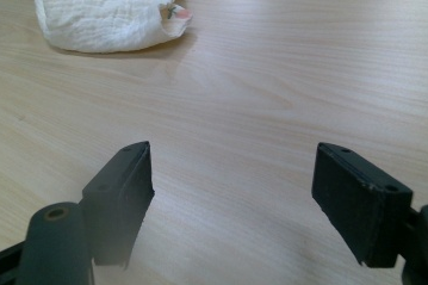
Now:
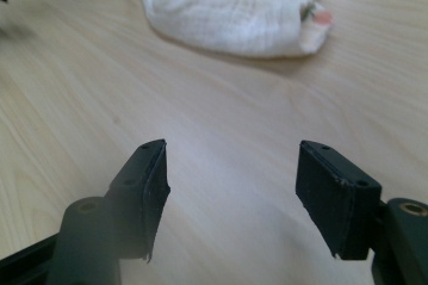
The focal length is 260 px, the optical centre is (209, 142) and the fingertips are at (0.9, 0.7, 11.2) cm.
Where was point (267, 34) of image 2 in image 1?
[140, 28]
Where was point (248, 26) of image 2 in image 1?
[128, 28]
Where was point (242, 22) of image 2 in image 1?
[122, 25]
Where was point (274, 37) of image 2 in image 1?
[145, 29]
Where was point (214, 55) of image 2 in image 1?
[105, 55]
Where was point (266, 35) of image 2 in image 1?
[140, 29]
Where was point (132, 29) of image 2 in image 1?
[34, 50]
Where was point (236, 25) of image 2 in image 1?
[118, 28]
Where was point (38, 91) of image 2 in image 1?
out of view
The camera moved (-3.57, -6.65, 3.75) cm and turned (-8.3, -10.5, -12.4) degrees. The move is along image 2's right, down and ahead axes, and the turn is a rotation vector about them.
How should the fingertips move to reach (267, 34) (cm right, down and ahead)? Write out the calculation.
Match in image 1: (140, 28)
Lens distortion: small
Without the rotation = (140, 28) rotated by (8.3, 10.5, 12.4) degrees = (217, -25)
Disparity in y = -25 - 34 = -59 px
Pixels from centre = -25 - 142 = -167 px
Depth = (focal length · move down - pixels from centre · move ahead) / disparity = (260 · (-6.65) - (-167) · 3.75) / (-59) = (-1729 - (-626.25)) / (-59) = -1102.75 / (-59) = 18.7 cm
Right of the camera = (x - centre x) · depth / focal length = (267 - 209) · 18.7 / 260 = 4.2 cm
Down from the camera = (y - centre y) · depth / focal length = (34 - 142) · 18.7 / 260 = -7.8 cm
From the fingertips = (right, down, depth) - fingertips = (4.2, -7.8, 18.7) - (0.9, 0.7, 11.2) = (3.3, -8.5, 7.5) cm
Between the fingers? no
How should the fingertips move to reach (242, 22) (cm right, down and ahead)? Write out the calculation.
Match in image 1: (122, 25)
Lens distortion: small
Without the rotation = (122, 25) rotated by (8.3, 10.5, 12.4) degrees = (199, -30)
Disparity in y = -30 - 22 = -52 px
Pixels from centre = -30 - 142 = -172 px
Depth = (focal length · move down - pixels from centre · move ahead) / disparity = (260 · (-6.65) - (-172) · 3.75) / (-52) = (-1729 - (-645)) / (-52) = -1084 / (-52) = 20.8 cm
Right of the camera = (x - centre x) · depth / focal length = (242 - 209) · 20.8 / 260 = 2.6 cm
Down from the camera = (y - centre y) · depth / focal length = (22 - 142) · 20.8 / 260 = -9.6 cm
From the fingertips = (right, down, depth) - fingertips = (2.6, -9.6, 20.8) - (0.9, 0.7, 11.2) = (1.7, -10.3, 9.6) cm
Between the fingers? no
